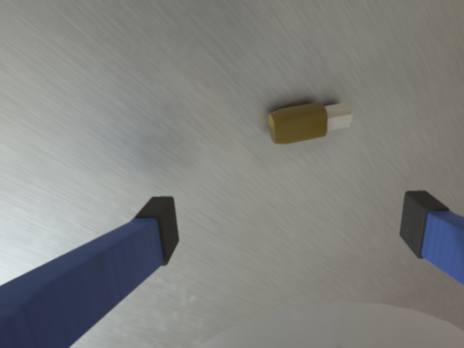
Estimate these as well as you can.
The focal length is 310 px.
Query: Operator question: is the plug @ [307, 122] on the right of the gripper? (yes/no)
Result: Yes
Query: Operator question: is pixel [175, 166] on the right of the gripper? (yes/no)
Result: No
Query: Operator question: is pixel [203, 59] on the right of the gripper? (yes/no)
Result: No
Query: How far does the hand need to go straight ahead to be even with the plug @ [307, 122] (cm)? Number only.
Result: 2.6
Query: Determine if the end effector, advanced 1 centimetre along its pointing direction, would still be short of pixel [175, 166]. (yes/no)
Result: Yes
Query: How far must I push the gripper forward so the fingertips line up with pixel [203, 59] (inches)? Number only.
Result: 0.8
